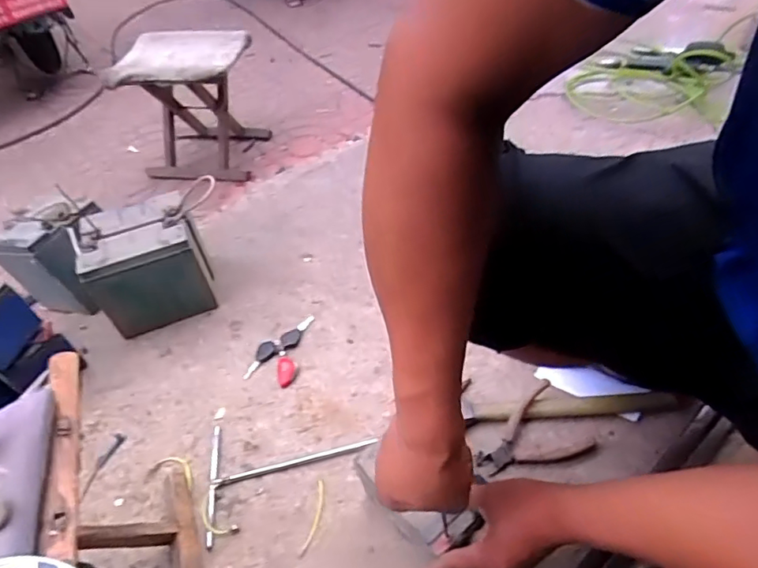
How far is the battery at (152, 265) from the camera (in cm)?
95.0
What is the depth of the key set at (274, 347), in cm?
90.7
